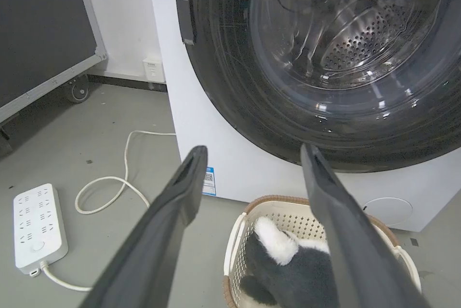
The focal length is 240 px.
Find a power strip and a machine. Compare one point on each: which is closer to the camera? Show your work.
Power strip: pixel (41, 245), depth ≈ 50.2 cm
Machine: pixel (383, 66), depth ≈ 38.5 cm
Depths: 38.5 < 50.2
Answer: machine
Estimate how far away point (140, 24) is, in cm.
93.1
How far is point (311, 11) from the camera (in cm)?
35.4
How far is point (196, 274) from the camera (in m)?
0.500
